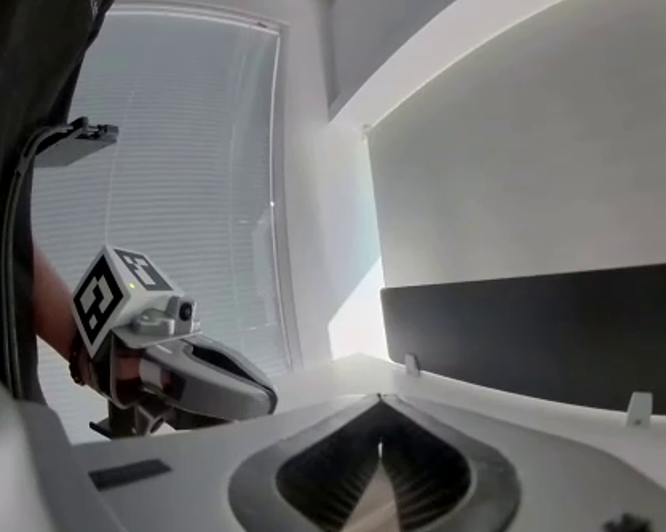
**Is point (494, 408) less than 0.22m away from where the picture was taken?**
No.

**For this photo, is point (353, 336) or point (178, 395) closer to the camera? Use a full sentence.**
Looking at point (353, 336) and point (178, 395), what sits nearer the lens is point (178, 395).

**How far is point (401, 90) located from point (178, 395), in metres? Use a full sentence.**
Going straight from point (401, 90) to point (178, 395) covers 1.097m.

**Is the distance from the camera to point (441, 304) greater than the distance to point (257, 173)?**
No.

